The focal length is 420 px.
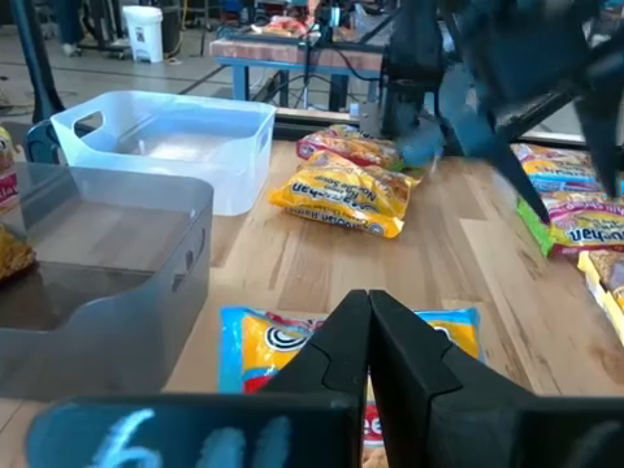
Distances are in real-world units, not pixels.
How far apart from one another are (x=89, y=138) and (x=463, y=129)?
385 mm

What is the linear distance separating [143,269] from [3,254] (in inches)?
3.61

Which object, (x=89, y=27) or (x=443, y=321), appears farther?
(x=89, y=27)

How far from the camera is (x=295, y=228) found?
418 millimetres

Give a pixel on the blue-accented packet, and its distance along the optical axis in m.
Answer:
(285, 341), 0.212 m

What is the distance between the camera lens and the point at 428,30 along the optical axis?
0.526 metres

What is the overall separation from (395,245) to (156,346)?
243 millimetres

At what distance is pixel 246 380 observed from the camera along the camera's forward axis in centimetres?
20.6

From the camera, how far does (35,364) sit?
21.5 cm

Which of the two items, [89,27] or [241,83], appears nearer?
[241,83]

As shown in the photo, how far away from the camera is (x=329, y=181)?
432 mm

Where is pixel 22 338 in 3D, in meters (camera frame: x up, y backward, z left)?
(-0.049, -0.203, 0.135)

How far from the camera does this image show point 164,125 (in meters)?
0.578

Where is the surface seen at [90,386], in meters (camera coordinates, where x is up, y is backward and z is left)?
(-0.079, -0.223, 0.115)

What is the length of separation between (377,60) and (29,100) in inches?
126.26

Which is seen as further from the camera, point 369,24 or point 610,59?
point 369,24

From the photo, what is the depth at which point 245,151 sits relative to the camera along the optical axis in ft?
1.316

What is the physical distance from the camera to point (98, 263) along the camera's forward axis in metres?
0.347
